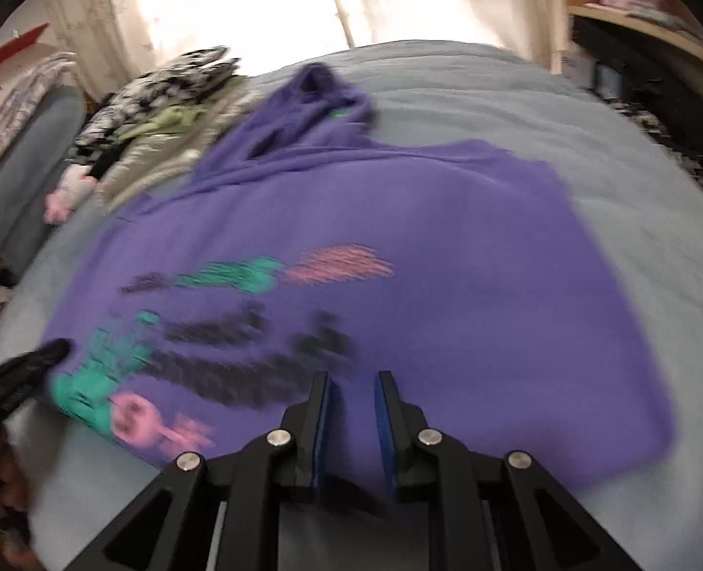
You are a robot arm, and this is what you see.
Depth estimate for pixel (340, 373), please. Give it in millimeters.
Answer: 119 mm
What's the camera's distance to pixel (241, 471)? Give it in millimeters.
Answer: 59 mm
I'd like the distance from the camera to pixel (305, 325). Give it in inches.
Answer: 5.3 in
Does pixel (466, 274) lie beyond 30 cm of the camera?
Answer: No
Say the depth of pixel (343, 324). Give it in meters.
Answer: 0.132 m
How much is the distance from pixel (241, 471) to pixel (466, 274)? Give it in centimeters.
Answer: 12.7 cm
